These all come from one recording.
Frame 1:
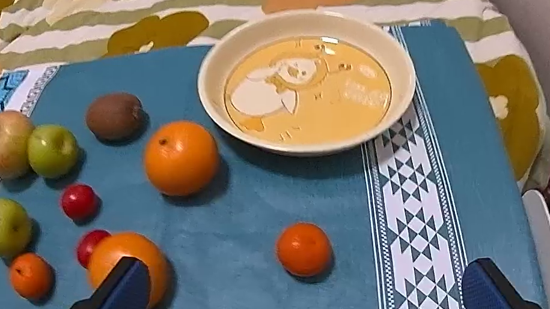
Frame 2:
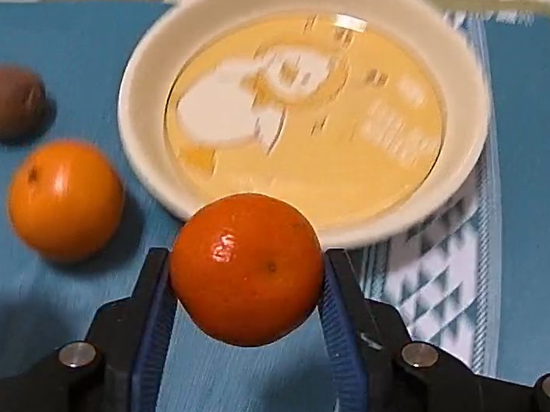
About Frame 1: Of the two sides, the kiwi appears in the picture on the left.
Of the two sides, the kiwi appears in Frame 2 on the left.
